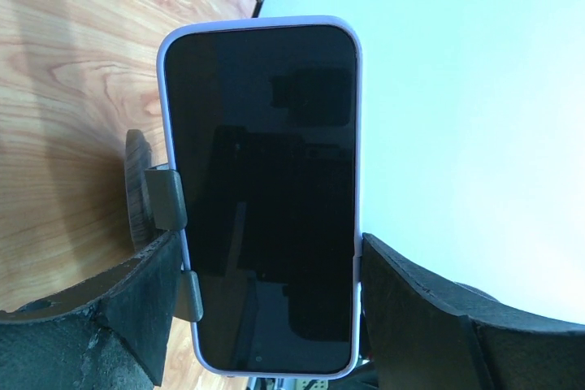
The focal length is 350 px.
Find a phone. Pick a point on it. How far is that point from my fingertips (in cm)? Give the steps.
Where the fingertips would meet: pixel (272, 239), depth: about 14.9 cm
Phone: pixel (257, 75), depth: about 12.7 cm
Forward = object depth - fingertip depth = 12.7 - 14.9 = -2.2 cm
Right of the fingertips: about -0.5 cm
Down from the fingertips: about -6.2 cm
Total distance = sqrt(forward^2 + right^2 + down^2) = sqrt((-2.2)^2 + (-0.5)^2 + (-6.2)^2) = 6.6 cm
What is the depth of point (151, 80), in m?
0.26
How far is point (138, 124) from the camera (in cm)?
23.5
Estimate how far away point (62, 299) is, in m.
0.08
